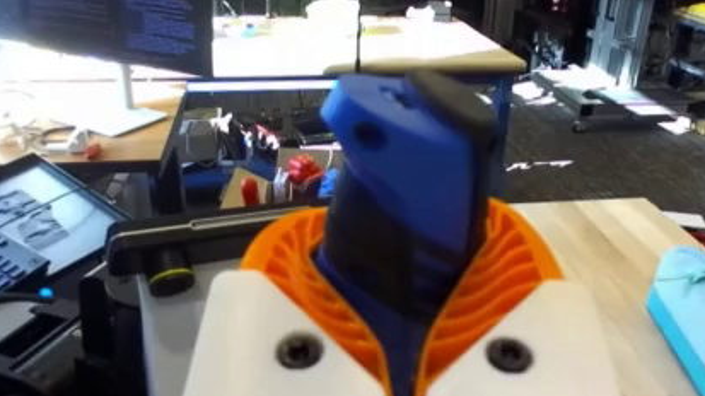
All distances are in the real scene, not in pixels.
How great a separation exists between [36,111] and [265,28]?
116.4 centimetres

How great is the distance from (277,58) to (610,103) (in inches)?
108.22

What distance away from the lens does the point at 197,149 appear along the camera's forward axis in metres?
2.445

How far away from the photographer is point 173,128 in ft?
5.420

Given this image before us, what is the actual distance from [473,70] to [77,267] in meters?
1.704

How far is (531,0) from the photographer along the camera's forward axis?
505.7cm

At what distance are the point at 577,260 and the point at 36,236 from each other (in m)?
0.748

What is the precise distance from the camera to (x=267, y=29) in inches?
102.06

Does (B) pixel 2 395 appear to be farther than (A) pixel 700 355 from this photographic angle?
No

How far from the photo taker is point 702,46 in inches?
173.68

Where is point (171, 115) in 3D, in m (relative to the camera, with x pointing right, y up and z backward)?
(-0.479, 0.221, -1.685)

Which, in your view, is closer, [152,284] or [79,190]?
[152,284]

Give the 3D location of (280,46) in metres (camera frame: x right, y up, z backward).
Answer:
(-0.267, 0.568, -2.352)

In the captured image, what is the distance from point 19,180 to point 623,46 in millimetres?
4289

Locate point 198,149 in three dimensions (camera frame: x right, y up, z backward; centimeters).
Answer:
(-59.1, 18.9, -244.6)

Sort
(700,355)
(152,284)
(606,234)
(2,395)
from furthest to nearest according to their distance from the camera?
(606,234), (700,355), (2,395), (152,284)

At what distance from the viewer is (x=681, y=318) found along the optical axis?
0.622 m

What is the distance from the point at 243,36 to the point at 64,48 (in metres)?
0.975

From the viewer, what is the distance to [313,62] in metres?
2.157

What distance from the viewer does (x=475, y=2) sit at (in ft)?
17.661

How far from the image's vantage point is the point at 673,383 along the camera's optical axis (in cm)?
60.5

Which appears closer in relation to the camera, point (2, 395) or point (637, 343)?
point (2, 395)

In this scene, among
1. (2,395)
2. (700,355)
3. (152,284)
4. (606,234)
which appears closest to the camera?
(152,284)
